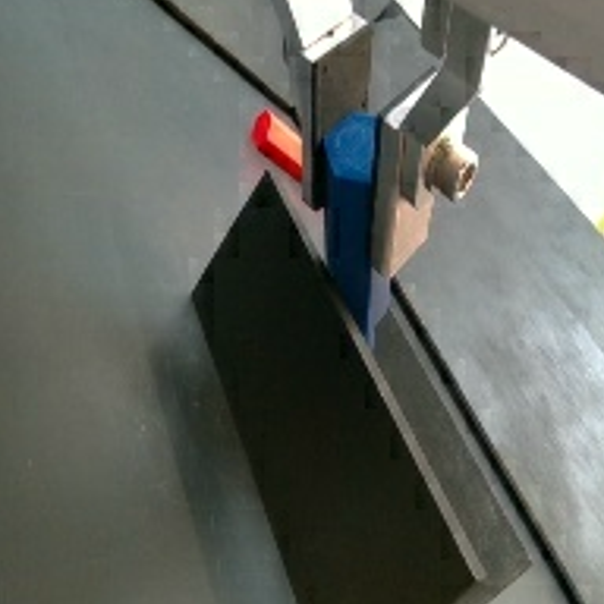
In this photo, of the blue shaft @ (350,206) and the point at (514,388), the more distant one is the point at (514,388).
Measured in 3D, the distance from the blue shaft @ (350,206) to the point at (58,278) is 0.09 m.
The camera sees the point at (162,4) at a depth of 0.41 m.
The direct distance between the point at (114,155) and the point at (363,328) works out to 0.12 m.
